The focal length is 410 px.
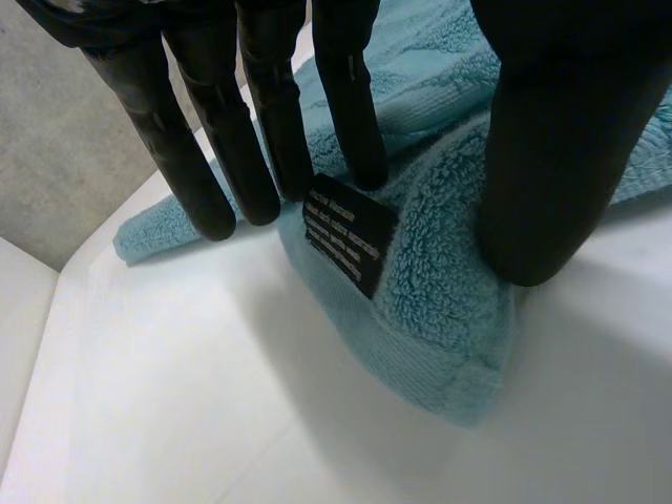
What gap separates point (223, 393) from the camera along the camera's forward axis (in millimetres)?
174

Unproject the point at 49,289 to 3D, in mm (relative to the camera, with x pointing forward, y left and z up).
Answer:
(499, 351, -41)

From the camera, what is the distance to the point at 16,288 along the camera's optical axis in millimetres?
453

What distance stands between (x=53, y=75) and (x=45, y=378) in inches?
15.06

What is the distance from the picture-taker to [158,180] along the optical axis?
552 mm

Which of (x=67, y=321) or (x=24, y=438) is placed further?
(x=67, y=321)

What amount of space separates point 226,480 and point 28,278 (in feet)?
1.571

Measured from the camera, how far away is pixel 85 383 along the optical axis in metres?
0.270

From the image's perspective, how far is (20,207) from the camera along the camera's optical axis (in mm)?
531

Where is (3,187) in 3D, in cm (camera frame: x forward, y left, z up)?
(51.6, 42.1, 8.6)

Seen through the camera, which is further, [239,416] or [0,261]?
[0,261]

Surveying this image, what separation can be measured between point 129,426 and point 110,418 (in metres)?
0.026

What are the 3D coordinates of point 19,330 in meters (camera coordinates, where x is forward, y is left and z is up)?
(0.397, 0.309, -0.073)

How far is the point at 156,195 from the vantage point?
50.3cm

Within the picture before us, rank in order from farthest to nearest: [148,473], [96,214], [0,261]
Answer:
[96,214] > [0,261] > [148,473]

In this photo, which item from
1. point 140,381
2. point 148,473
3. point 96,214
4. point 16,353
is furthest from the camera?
point 96,214

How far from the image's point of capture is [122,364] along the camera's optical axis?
25.3 centimetres

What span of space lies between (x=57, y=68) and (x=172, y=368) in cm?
48.3

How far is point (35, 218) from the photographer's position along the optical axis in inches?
21.36

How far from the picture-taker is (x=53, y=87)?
0.505 m

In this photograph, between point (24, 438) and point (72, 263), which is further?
point (72, 263)

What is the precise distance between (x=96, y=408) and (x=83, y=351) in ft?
0.285

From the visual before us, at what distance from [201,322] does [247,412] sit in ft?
0.261
